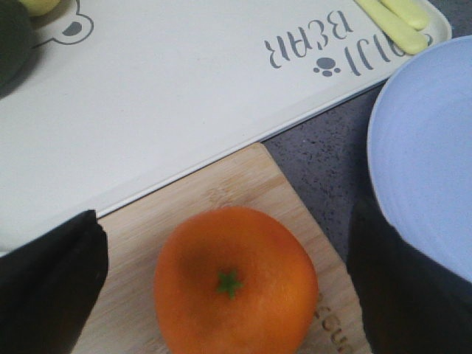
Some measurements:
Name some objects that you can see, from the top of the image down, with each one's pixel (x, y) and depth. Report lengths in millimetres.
dark green avocado: [16, 31], 248 mm
white tray: [113, 104], 270 mm
light blue plate: [420, 142], 253 mm
orange persimmon: [228, 279], 146 mm
wooden cutting board: [122, 319], 191 mm

